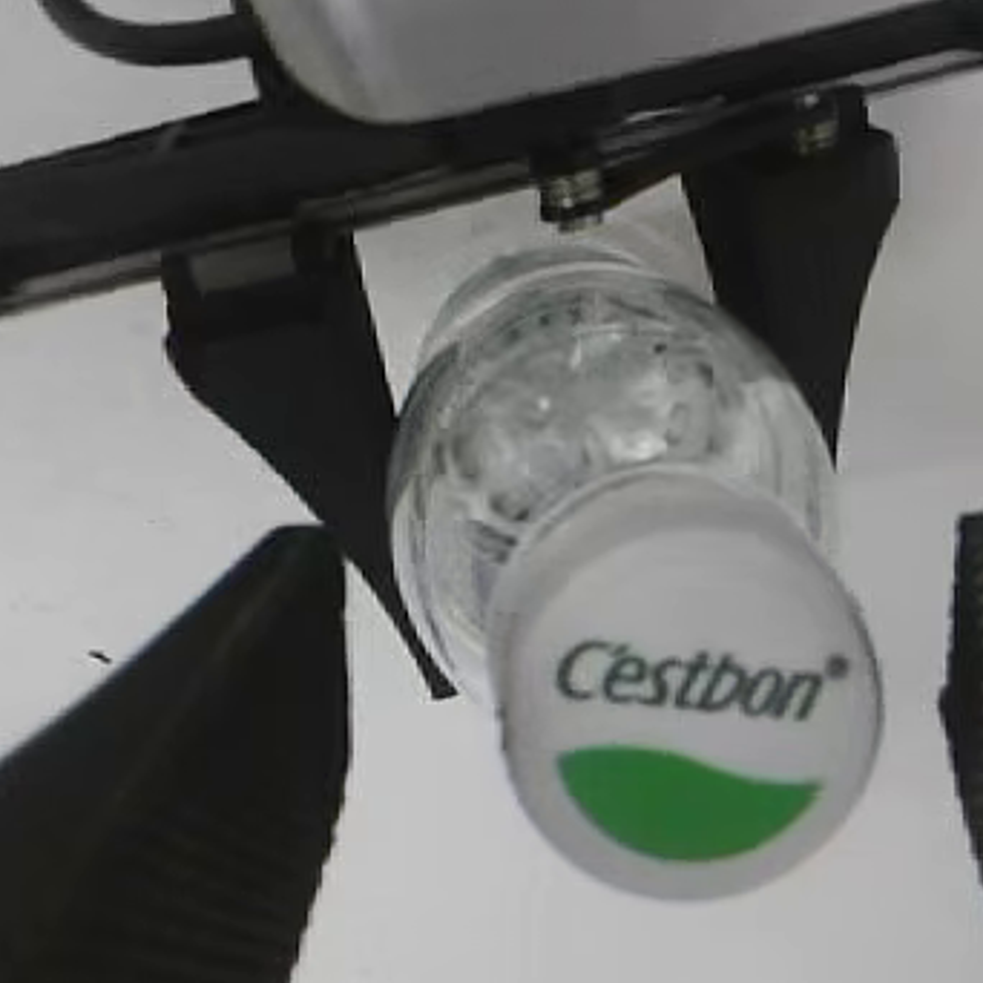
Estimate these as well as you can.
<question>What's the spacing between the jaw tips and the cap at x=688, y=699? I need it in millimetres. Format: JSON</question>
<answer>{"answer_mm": 20}</answer>
